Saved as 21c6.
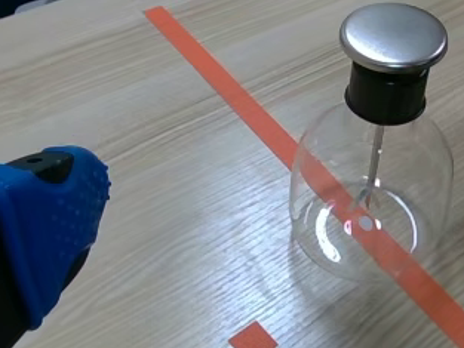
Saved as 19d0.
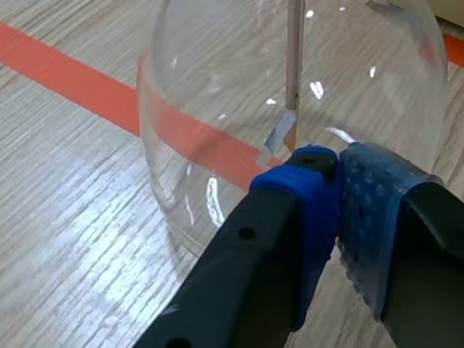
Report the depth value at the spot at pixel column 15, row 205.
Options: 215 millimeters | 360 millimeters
215 millimeters
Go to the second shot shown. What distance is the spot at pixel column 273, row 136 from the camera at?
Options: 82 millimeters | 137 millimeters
137 millimeters
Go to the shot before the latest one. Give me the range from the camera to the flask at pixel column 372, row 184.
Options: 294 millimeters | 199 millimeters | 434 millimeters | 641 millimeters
294 millimeters
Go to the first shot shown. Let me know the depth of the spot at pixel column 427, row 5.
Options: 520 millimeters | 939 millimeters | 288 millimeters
520 millimeters
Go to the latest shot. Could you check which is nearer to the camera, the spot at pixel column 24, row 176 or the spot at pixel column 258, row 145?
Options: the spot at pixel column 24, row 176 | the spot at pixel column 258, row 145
the spot at pixel column 258, row 145
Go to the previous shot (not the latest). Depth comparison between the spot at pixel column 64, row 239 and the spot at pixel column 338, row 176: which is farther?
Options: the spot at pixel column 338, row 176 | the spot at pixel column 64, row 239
the spot at pixel column 338, row 176
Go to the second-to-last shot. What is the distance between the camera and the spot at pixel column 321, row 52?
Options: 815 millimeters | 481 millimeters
481 millimeters
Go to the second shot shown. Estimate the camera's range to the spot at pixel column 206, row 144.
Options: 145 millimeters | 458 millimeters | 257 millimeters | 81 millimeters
145 millimeters
